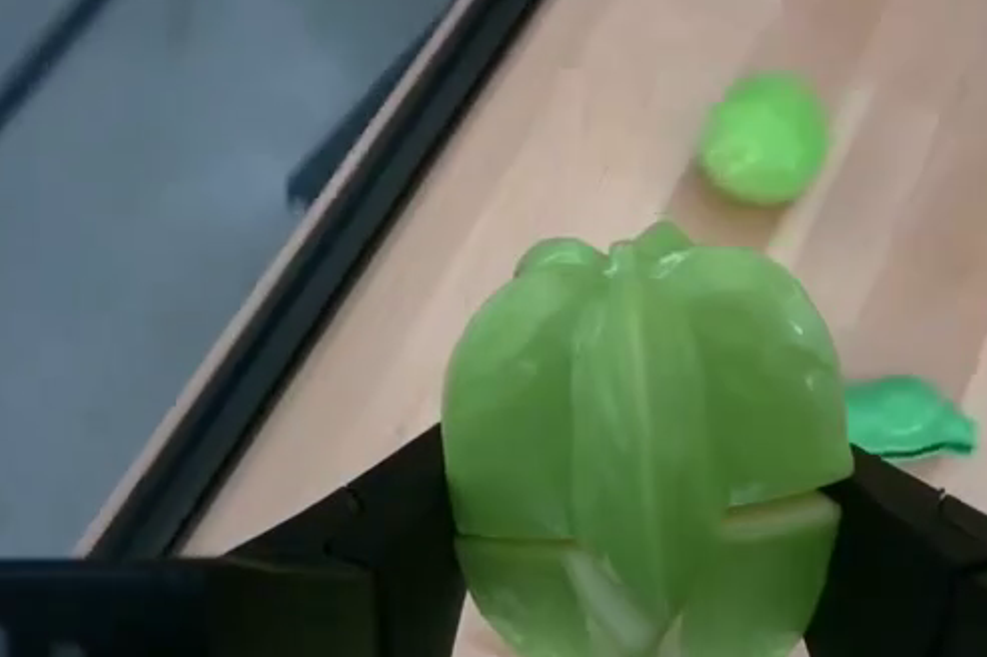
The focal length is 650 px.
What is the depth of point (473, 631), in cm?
23.5
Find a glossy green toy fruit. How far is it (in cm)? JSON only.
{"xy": [647, 445], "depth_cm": 6.7}
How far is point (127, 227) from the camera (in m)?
1.186
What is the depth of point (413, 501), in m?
0.070
